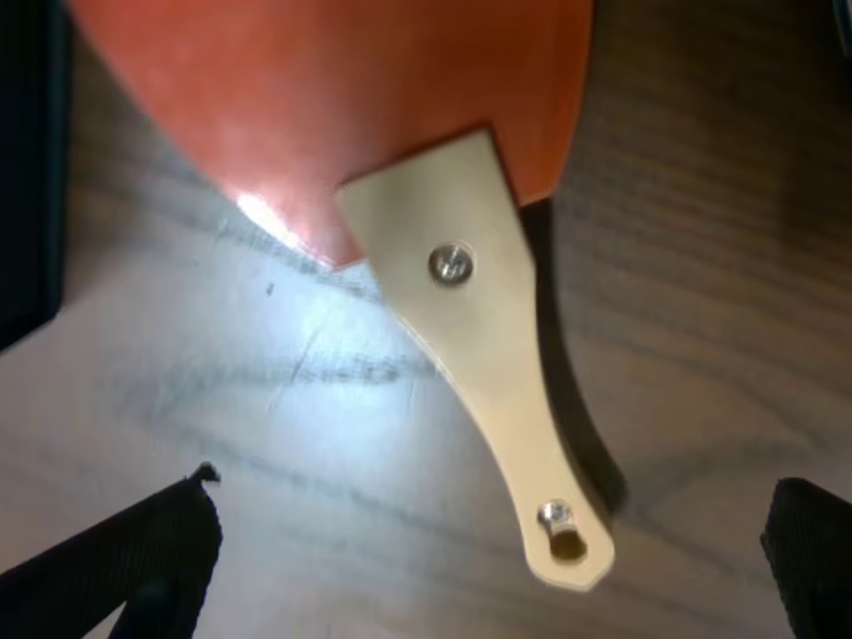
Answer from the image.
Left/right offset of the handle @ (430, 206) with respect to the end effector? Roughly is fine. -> 1 cm to the left.
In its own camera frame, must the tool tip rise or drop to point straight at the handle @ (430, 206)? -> Up.
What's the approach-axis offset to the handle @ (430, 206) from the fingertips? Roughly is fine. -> 5 cm.
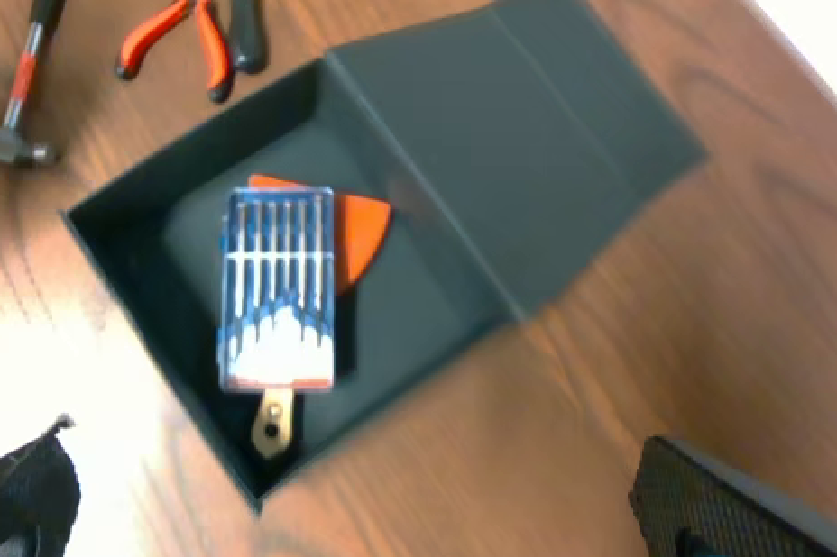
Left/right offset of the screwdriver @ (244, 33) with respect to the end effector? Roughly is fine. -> 8 cm to the left.
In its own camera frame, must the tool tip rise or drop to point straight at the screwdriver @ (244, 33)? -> Up.
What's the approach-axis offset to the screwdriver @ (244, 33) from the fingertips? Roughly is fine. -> 39 cm.
